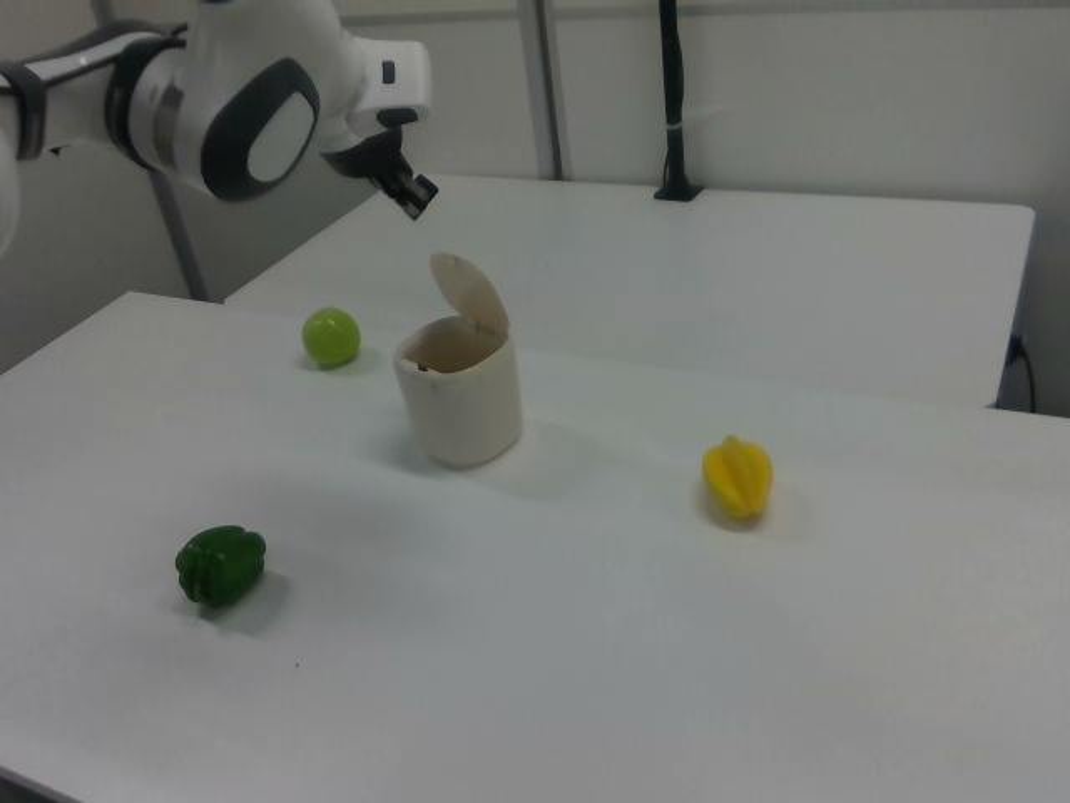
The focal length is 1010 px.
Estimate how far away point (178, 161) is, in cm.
73.9
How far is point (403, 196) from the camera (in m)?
0.986
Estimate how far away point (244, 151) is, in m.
0.725
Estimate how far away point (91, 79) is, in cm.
74.1
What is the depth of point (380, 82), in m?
0.825
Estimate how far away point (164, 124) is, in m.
0.729
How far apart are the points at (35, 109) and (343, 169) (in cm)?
26.4
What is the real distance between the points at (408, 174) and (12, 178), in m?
0.401
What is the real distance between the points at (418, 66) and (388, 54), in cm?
2.7
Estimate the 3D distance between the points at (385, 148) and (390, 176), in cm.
3.5
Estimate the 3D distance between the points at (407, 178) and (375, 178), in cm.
3.1
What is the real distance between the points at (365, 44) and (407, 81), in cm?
5.0
